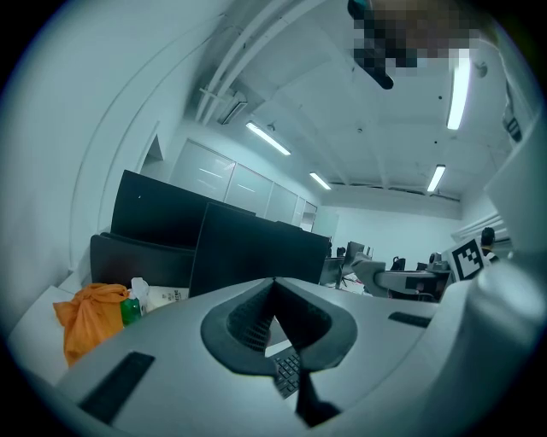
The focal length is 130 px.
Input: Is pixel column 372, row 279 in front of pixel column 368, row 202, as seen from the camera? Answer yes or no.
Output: yes
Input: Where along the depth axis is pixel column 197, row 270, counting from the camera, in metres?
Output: Maybe 0.28 m.
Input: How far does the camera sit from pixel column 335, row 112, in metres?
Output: Its depth is about 2.07 m.
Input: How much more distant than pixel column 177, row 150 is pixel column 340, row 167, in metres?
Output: That's about 1.96 m.
